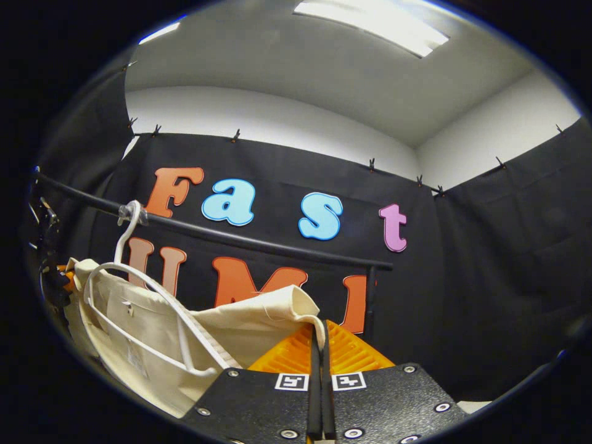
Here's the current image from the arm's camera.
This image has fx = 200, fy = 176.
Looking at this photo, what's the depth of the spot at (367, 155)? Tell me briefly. 1.94 metres.
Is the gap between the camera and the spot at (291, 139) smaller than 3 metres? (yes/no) Yes
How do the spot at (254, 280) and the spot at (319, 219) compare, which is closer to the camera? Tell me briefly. the spot at (254, 280)
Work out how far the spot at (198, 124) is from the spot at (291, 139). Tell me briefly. Best guess: 0.89 metres.
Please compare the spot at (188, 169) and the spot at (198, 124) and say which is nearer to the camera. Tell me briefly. The nearer one is the spot at (188, 169).
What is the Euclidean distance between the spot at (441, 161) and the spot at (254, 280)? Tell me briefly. Roughly 2.36 metres.
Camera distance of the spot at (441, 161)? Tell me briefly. 1.74 metres from the camera.
